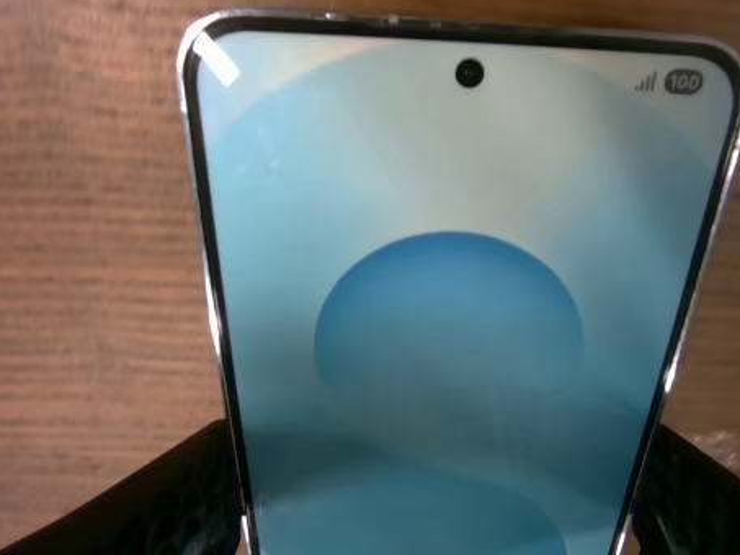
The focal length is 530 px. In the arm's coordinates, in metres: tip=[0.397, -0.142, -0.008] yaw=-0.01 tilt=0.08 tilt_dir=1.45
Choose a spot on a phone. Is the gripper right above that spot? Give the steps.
Phone: pixel (458, 294)
Going straight down, the gripper lands at: (437, 450)
Gap right in the image ≈ 0.003 m
Gap up in the image ≈ 0.034 m
Image right, in the arm's axes = (cos(yaw), sin(yaw)) = (cos(-0.01), sin(-0.01)) = (1.000, -0.010)
Image up, in the arm's axes = (-sin(yaw), cos(yaw)) = (0.010, 1.000)
Move = gap right × image right + gap up × image up = 0.003 × (1.000, -0.010) + 0.034 × (0.010, 1.000) = (0.003, 0.034) m
New position = tip + move = (0.397, -0.142) + (0.003, 0.034) = (0.400, -0.108) m
Distance to move = √(0.003² + 0.034²) = 0.034 m
Lined up (within 0.02 m)? 0.034 ≥ 0.02, so no
